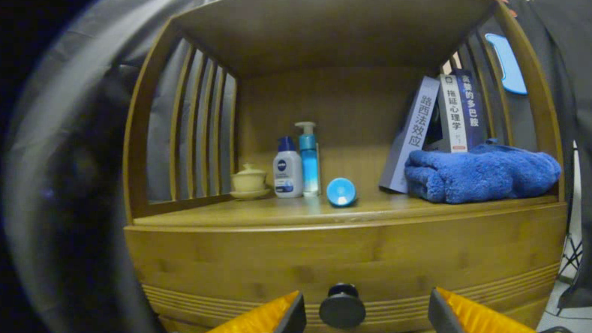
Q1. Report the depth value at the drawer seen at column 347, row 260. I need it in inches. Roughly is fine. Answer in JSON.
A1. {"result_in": 7}

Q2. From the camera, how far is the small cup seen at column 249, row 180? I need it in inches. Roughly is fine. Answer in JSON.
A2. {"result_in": 20}

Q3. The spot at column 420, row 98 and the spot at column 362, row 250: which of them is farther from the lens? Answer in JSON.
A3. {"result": "spot at column 420, row 98"}

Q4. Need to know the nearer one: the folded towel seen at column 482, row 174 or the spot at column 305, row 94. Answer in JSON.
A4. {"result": "folded towel seen at column 482, row 174"}

